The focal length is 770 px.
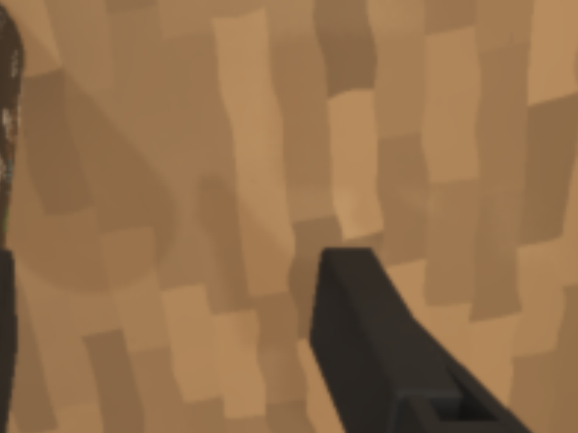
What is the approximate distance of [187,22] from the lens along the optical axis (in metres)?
0.238

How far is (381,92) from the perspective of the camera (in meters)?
0.270

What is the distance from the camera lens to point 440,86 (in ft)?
0.902

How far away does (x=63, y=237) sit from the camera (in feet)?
0.877

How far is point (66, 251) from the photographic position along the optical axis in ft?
0.889
